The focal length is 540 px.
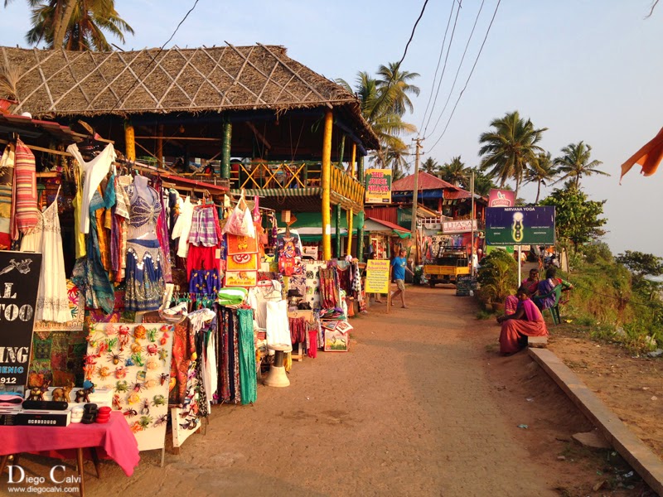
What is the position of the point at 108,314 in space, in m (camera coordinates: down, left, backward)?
(0.66, 2.23, -5.38)

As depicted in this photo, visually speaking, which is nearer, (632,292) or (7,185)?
(7,185)

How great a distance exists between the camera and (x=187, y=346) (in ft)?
16.8

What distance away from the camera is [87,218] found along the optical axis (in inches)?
197

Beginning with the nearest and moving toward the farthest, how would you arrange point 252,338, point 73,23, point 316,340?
1. point 252,338
2. point 316,340
3. point 73,23

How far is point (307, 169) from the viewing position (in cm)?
1584

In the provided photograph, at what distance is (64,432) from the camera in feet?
13.6

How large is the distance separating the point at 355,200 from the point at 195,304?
13.9 meters

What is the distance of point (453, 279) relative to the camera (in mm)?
26891

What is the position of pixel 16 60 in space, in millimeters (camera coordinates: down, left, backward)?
(-5583, 9337, -15938)

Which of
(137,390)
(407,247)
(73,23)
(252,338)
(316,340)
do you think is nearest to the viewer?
(137,390)

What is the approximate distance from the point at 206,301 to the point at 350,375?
2.99 m

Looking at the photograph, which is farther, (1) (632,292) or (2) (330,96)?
(1) (632,292)

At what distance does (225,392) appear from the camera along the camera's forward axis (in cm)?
638

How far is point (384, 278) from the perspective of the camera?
15.2 metres

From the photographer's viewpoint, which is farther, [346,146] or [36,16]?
[36,16]

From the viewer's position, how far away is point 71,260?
577 cm

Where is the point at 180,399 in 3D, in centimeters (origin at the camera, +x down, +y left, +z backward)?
(141, 141, -502)

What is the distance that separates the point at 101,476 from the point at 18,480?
63cm

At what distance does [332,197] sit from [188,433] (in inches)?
462

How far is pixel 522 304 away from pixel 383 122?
24749mm

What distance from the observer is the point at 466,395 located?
7.38 metres

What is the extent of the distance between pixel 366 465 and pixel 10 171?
416 cm
